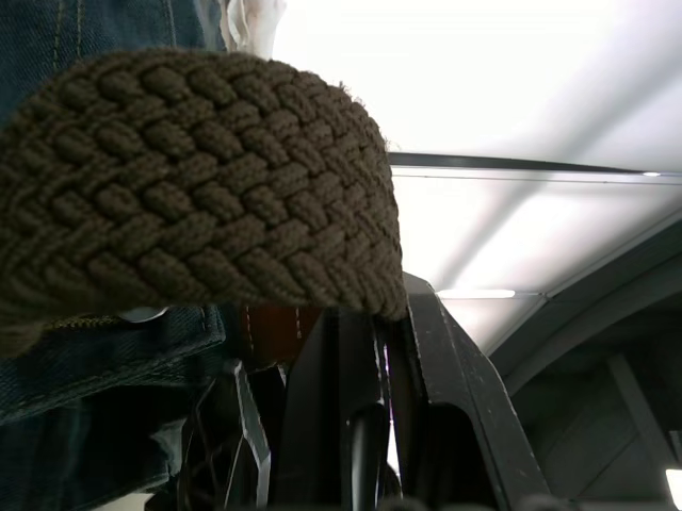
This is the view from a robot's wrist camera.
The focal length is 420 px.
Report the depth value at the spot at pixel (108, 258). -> I'd estimate 58 millimeters.
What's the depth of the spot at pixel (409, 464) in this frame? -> 67 millimeters.
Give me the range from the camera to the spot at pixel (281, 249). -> 61 millimeters or so.
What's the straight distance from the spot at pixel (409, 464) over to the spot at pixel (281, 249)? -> Roughly 40 millimeters.
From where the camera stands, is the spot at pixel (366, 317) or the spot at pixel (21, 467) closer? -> The spot at pixel (366, 317), by the look of it.
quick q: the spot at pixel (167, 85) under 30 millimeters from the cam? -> No
